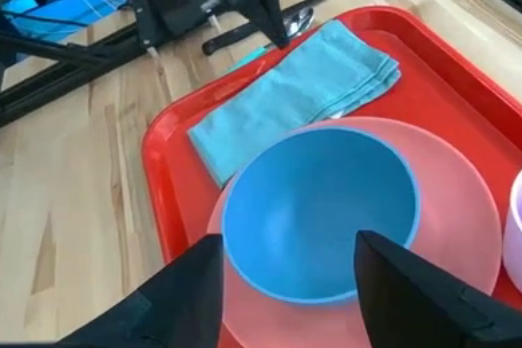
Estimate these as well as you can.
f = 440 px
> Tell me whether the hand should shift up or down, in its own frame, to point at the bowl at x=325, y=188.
Move the gripper down.
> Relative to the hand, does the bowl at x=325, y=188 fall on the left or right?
Looks like right.
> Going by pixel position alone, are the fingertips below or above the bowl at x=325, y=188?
The fingertips appear below the bowl at x=325, y=188 in the image.
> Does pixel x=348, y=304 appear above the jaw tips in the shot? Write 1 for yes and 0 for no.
0.
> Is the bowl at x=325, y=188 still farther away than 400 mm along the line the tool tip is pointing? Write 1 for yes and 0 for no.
0
